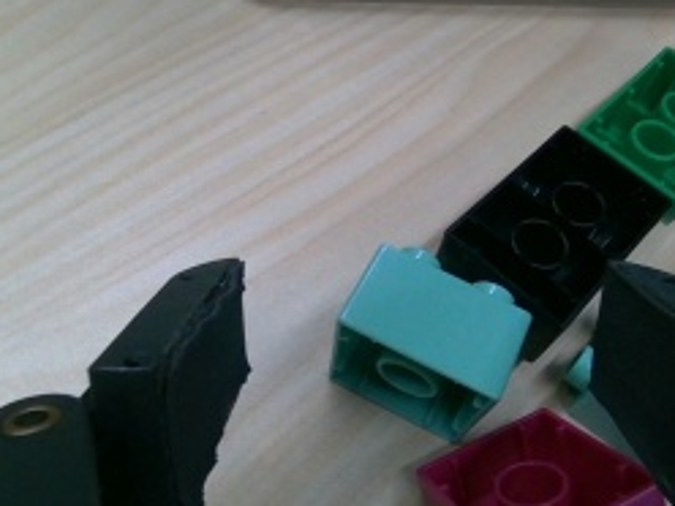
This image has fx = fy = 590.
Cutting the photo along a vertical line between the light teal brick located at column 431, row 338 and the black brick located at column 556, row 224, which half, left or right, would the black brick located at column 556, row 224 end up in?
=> Right.
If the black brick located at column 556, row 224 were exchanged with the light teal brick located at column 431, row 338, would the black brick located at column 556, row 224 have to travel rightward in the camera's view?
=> No.
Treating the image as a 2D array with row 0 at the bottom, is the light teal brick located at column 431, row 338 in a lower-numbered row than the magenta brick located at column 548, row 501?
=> No.
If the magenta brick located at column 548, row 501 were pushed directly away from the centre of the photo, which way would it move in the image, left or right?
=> Right.
